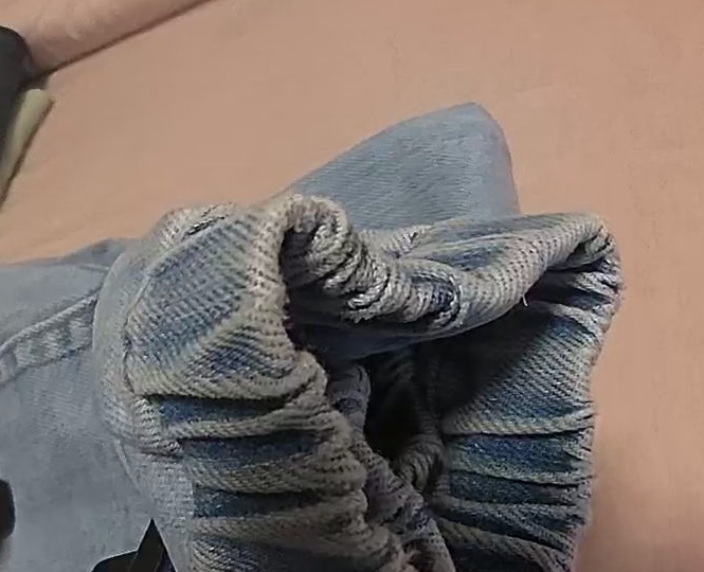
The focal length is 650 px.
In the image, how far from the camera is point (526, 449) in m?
0.085

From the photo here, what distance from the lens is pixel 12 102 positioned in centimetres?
51.6

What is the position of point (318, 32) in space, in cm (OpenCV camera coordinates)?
(-2.2, -17.7, 43.2)

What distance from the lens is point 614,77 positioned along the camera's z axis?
0.301m

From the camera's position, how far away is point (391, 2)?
1.379 ft

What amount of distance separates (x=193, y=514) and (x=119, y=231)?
345 mm

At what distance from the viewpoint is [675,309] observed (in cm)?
22.0

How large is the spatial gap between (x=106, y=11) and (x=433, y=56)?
13.61 inches

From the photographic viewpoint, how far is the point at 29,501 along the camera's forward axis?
15.6cm

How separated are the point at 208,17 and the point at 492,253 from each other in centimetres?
51.4

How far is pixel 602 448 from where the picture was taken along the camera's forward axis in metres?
0.201

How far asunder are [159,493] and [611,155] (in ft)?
0.855

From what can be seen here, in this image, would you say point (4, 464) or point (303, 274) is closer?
point (303, 274)

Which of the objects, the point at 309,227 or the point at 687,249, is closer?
the point at 309,227

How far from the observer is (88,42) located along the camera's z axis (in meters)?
0.564

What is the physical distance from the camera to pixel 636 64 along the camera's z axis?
0.302m

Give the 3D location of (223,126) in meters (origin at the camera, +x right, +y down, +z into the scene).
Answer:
(-0.081, -0.102, 0.404)

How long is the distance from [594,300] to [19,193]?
499mm

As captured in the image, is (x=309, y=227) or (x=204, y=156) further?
(x=204, y=156)

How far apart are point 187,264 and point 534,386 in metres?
0.049

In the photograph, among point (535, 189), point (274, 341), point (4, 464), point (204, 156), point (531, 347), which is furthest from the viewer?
point (204, 156)

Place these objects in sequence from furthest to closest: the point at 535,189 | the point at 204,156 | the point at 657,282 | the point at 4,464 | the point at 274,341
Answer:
1. the point at 204,156
2. the point at 535,189
3. the point at 657,282
4. the point at 4,464
5. the point at 274,341

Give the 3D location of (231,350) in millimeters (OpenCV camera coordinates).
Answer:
(-12, 6, 64)
